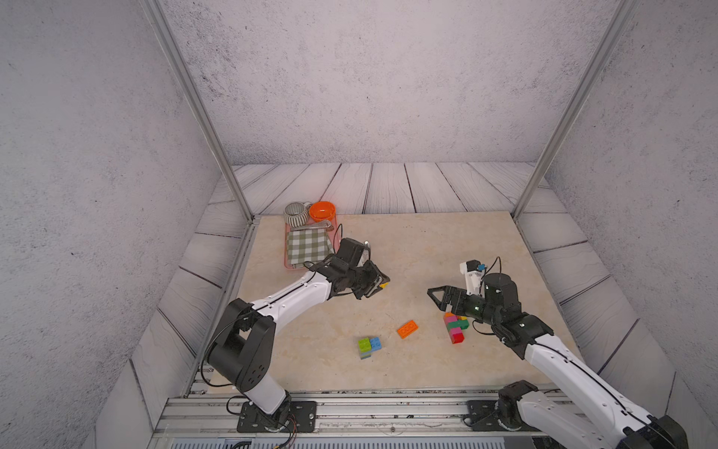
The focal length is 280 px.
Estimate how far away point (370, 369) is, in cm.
83.1
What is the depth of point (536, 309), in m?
0.952
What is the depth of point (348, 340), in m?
0.886
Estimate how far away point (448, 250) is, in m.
1.118
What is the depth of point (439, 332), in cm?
89.7
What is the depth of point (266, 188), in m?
1.170
